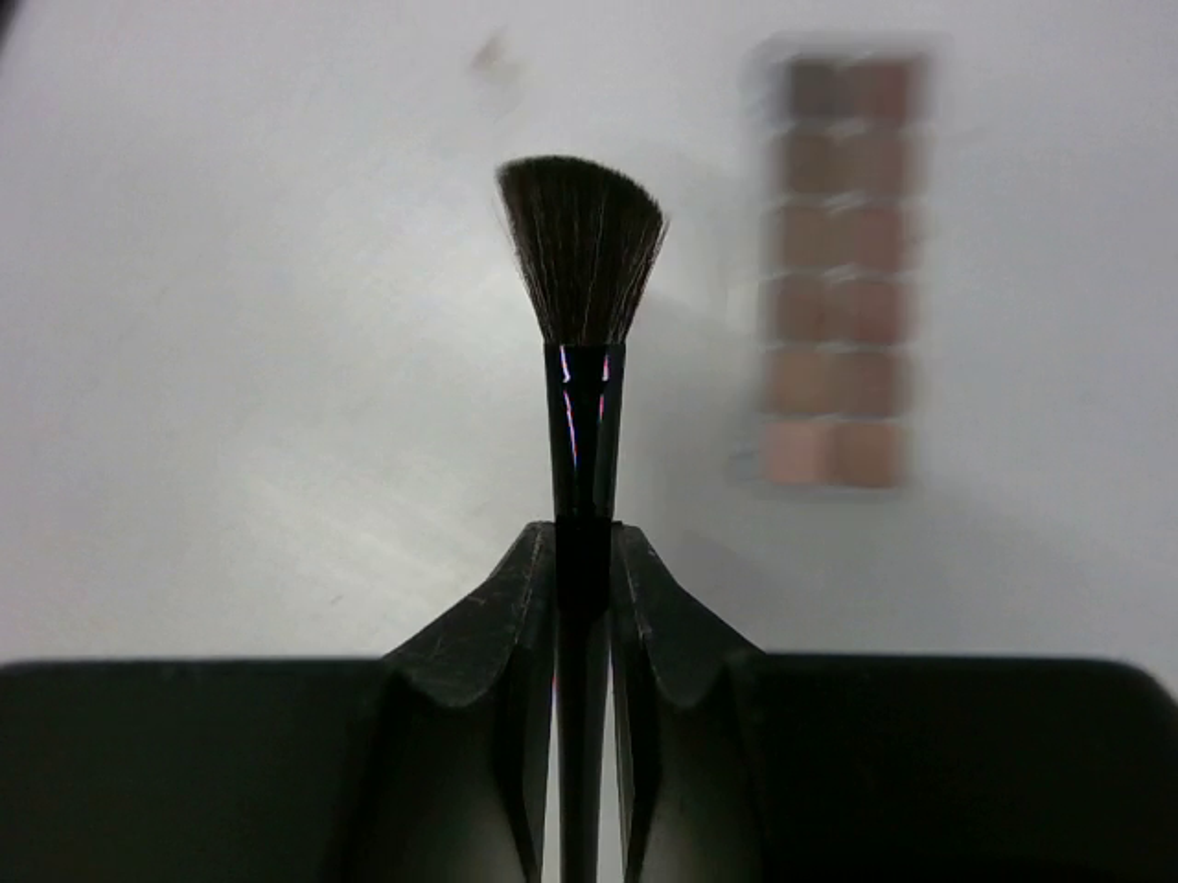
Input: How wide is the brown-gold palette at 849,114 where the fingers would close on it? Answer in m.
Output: About 0.043 m.
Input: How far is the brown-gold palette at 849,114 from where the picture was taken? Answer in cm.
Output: About 21.0 cm.
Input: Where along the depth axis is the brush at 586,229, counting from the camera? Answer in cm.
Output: About 11.4 cm.
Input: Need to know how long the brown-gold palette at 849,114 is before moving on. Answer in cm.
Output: About 12.7 cm.
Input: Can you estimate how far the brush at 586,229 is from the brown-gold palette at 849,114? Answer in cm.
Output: About 13.8 cm.
